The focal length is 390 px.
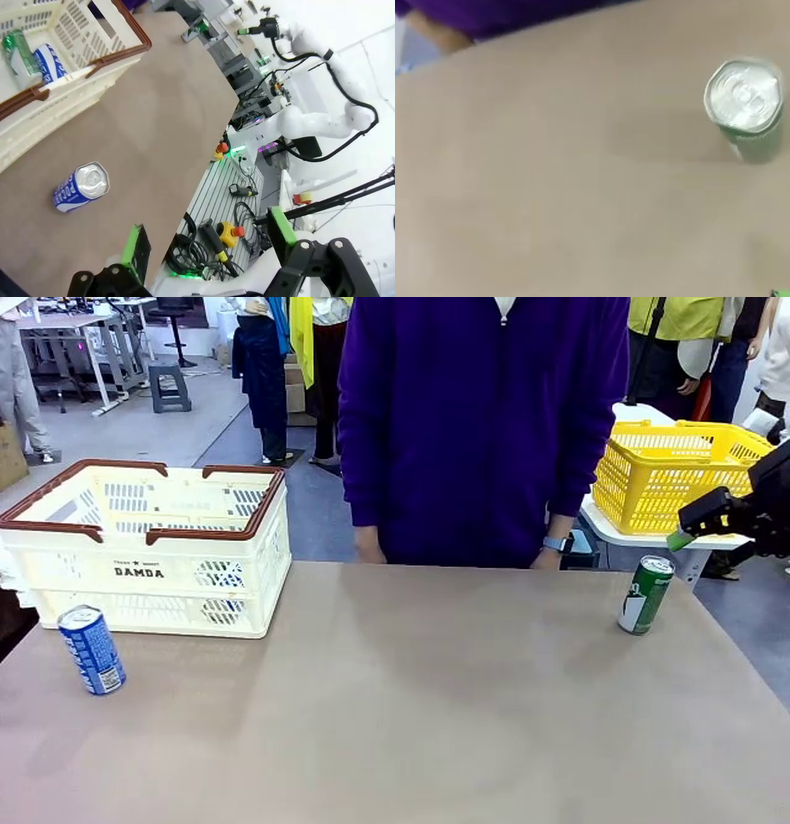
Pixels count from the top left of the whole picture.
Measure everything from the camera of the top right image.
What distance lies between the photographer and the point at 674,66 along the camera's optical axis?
1.207 feet

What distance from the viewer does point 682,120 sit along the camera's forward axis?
35.6 centimetres

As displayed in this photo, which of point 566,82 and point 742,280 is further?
point 566,82

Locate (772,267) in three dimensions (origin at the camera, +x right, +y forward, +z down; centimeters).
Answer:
(15.1, 29.6, 9.8)

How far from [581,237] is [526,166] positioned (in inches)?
4.07

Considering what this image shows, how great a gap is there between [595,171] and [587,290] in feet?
0.387

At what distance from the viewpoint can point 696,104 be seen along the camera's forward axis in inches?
13.85

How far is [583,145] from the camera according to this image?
0.399 m

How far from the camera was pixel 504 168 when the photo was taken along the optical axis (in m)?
0.441

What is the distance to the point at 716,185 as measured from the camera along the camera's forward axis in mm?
331

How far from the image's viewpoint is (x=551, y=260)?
39.4cm

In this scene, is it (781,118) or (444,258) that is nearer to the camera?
(781,118)

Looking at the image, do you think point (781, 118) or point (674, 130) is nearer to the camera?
point (781, 118)

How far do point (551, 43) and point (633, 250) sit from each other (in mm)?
246

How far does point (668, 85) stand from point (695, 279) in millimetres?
182

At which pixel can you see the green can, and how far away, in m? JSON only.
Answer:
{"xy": [747, 109], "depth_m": 0.222}

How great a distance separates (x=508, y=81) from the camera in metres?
0.461

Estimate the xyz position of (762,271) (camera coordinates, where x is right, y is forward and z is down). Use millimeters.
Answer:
(143, 300, 103)
